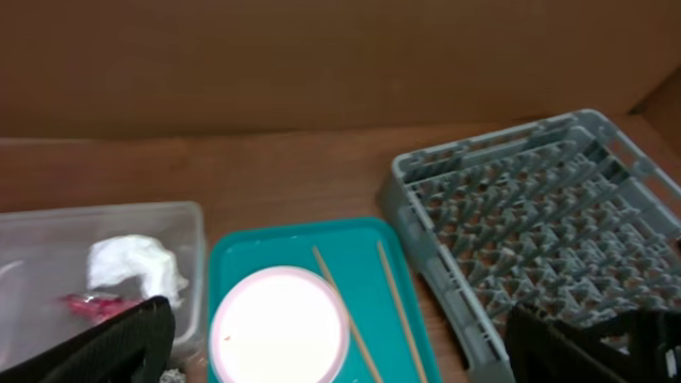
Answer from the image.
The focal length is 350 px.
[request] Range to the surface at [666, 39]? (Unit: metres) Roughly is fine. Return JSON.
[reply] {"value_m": 0.68}
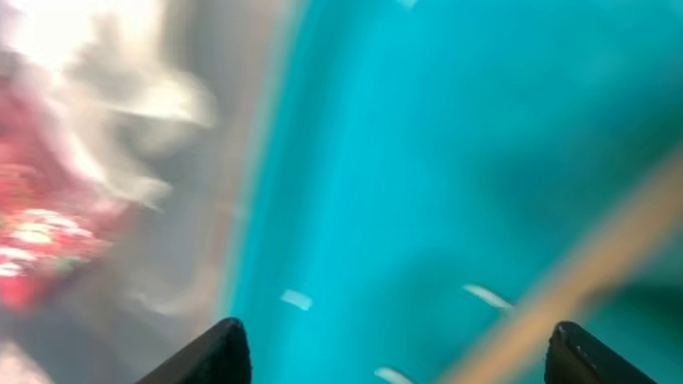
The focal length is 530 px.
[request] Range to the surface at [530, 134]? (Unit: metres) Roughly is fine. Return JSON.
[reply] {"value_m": 0.13}
